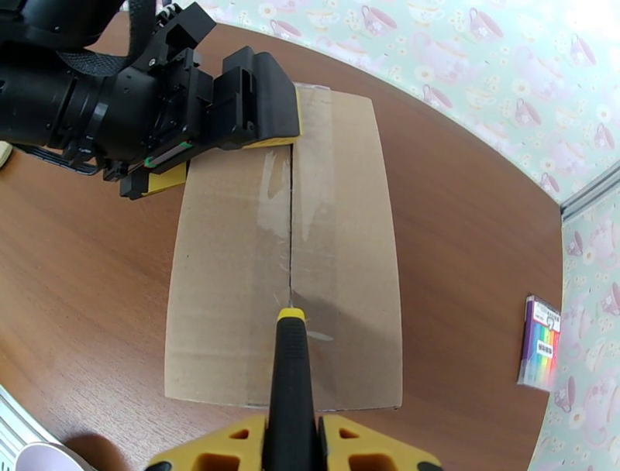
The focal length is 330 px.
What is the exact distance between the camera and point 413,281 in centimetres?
37.7

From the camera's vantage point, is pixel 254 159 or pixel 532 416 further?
pixel 532 416

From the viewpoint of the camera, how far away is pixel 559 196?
540 millimetres

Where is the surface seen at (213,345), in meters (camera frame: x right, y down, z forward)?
(-0.042, 0.042, 0.155)

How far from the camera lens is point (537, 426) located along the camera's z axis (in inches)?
13.47

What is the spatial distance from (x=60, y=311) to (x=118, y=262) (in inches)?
3.67

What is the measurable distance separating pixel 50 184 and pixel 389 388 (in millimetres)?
451

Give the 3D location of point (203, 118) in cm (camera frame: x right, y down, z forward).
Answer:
(-5.0, -7.3, 15.3)

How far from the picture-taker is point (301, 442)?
0.071m

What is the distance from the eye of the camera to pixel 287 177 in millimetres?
197

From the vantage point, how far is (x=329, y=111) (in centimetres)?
22.4

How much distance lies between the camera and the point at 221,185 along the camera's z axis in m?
0.188

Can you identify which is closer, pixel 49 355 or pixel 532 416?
pixel 49 355

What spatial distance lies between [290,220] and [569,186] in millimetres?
696

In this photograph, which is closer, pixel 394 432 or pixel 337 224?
pixel 337 224

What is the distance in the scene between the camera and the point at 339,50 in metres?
0.521

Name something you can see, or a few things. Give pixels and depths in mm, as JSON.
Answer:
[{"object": "black cutter", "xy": [292, 372], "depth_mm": 98}]

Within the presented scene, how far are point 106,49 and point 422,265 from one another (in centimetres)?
66.9
